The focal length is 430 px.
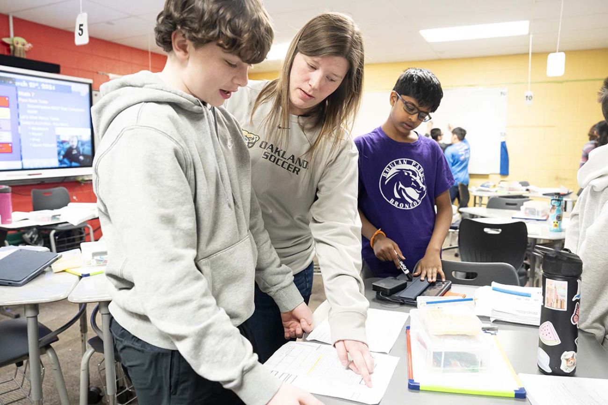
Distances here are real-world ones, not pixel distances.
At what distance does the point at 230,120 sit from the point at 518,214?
3.31m

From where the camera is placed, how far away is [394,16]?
4.94 meters

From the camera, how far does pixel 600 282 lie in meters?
0.97

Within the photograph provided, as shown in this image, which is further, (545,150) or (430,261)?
(545,150)

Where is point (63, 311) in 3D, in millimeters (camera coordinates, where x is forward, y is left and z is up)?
(3402, 1889, -861)

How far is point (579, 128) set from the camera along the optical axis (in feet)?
21.6

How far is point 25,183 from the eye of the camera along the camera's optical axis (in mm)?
5016

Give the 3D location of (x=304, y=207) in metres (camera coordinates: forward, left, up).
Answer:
(1.27, 0.00, -0.01)

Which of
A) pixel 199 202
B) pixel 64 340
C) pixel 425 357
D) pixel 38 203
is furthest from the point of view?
pixel 38 203

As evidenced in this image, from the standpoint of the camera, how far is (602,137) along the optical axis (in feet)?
14.9

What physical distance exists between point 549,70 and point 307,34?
4.41 m

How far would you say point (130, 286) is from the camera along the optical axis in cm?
73

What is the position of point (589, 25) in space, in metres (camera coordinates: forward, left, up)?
(5.20, -3.43, 2.13)

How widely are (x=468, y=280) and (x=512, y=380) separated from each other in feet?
2.40

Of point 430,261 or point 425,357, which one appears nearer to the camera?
point 425,357

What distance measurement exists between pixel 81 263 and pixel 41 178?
3.76 meters

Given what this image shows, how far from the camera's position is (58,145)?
17.3 feet

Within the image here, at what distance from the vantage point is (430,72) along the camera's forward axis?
5.61ft

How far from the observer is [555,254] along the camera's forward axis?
838 millimetres

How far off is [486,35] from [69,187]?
5.81 metres

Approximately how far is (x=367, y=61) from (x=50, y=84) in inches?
199

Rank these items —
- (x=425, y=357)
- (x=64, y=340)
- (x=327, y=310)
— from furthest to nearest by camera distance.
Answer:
(x=64, y=340) → (x=327, y=310) → (x=425, y=357)

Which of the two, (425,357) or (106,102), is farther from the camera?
(425,357)
